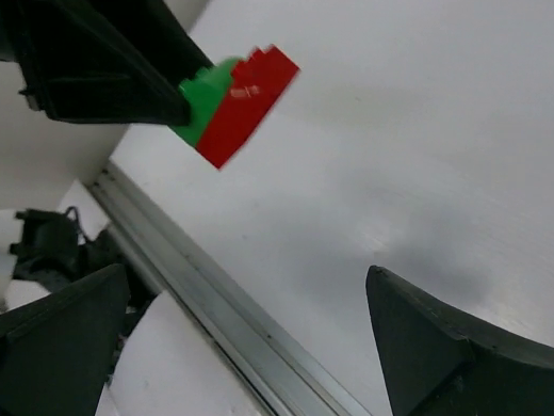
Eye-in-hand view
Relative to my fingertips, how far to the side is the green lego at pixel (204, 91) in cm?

left: 2.4

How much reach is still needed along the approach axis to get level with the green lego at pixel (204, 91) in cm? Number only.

10.3

